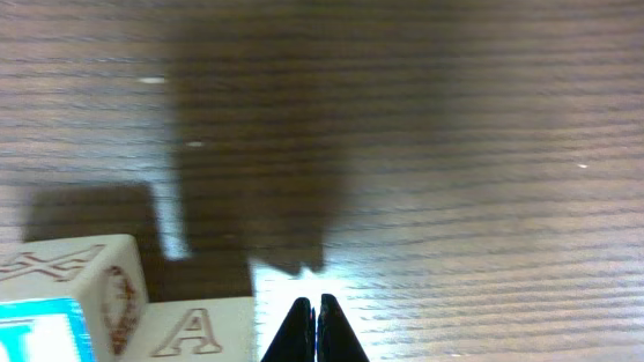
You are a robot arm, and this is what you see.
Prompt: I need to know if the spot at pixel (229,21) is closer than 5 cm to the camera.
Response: No.

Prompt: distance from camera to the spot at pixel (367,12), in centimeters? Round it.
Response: 9

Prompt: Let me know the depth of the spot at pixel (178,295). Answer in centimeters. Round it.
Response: 10

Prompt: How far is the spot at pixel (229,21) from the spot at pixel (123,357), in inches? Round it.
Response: 3

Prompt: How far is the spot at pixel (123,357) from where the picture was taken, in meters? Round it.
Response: 0.08

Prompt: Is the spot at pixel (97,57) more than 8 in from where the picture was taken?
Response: No.

